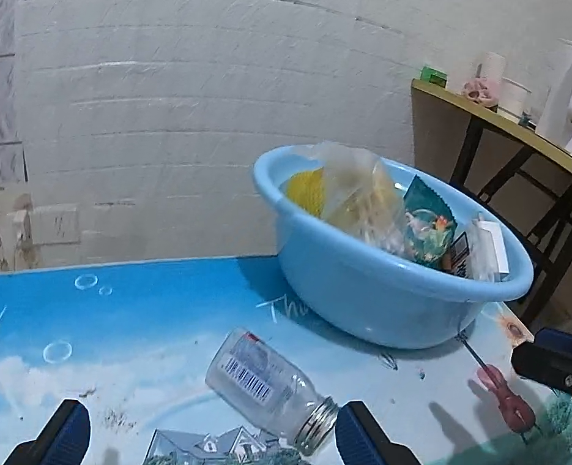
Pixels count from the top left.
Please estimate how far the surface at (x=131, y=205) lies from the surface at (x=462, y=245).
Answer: Roughly 27.9 inches.
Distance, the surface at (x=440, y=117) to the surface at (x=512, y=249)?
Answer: Roughly 30.6 inches.
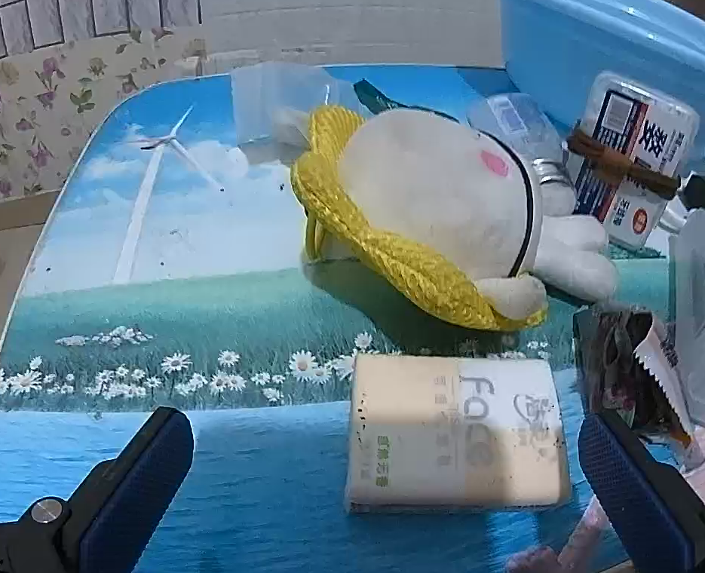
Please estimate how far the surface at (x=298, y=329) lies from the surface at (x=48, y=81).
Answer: Roughly 36.8 inches.
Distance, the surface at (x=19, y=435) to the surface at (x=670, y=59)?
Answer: Roughly 13.8 inches.
